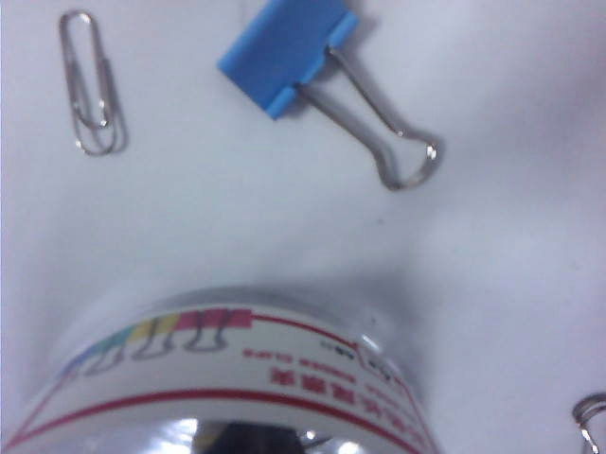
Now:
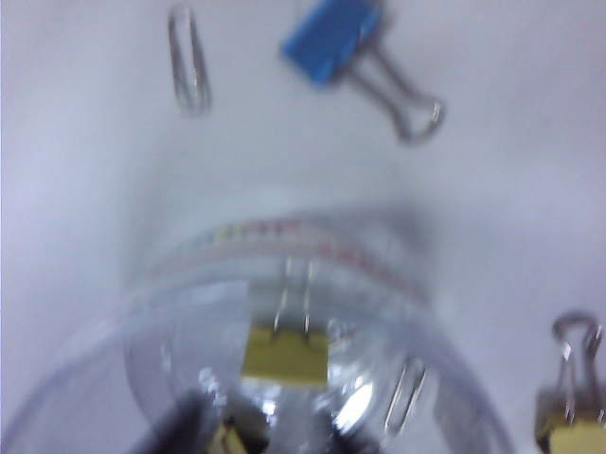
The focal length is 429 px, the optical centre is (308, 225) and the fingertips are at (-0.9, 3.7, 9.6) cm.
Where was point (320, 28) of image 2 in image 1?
[273, 39]
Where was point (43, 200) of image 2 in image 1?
out of view
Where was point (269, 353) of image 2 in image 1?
out of view
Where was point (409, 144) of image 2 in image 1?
[395, 192]
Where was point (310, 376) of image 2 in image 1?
out of view
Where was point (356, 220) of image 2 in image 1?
[329, 291]
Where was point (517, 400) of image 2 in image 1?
out of view
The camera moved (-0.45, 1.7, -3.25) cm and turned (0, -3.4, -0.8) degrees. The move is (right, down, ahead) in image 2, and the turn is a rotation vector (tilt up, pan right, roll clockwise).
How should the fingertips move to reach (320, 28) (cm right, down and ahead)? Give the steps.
Match in image 1: (273, 39)
Lens distortion: small
With the camera's turn undone = (273, 39) rotated by (0, 3.4, 0.8) degrees = (301, 39)
Disparity in x = 301 - 320 = -19 px
Pixels from centre = 301 - 308 = -7 px
Depth = (focal length * move right - pixels from centre * move ahead) / disparity = (429 * (-0.45) - (-7) * (-3.25)) / (-19) = (-193.05 - 22.75) / (-19) = -215.8 / (-19) = 11.4 cm
Right of the camera = (x - centre x) * depth / focal length = (320 - 308) * 11.4 / 429 = 0.3 cm
Down from the camera = (y - centre y) * depth / focal length = (28 - 225) * 11.4 / 429 = -5.2 cm
Offset = (right, down, depth) - fingertips = (0.3, -5.2, 11.4) - (-0.9, 3.7, 9.6) = (1.2, -8.9, 1.8) cm
Would closing now pinch that exact spot? no
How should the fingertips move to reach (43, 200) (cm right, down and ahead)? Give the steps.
Match in image 1: out of view, so can't triangulate
Estimated depth ~ 13.0 cm
Right of the camera = (x - centre x) * depth / focal length = (43 - 308) * 13.0 / 429 = -8.0 cm
Down from the camera = (y - centre y) * depth / focal length = (200 - 225) * 13.0 / 429 = -0.8 cm
Offset = (right, down, depth) - fingertips = (-8.0, -0.8, 13.0) - (-0.9, 3.7, 9.6) = (-7.1, -4.5, 3.4) cm
Would closing now pinch that exact spot? no
